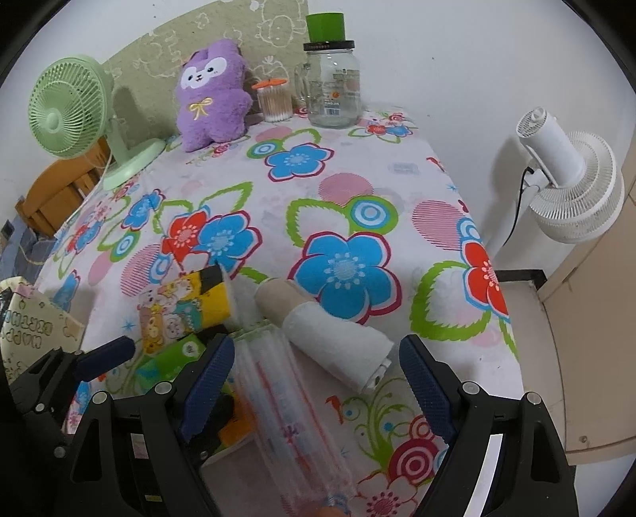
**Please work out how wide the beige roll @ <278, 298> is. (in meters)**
0.029 m.

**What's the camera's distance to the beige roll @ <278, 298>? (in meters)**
0.148 m.

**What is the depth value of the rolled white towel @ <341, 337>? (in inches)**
5.1 in.

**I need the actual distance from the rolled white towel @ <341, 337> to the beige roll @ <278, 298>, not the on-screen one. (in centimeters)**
4.6 cm.

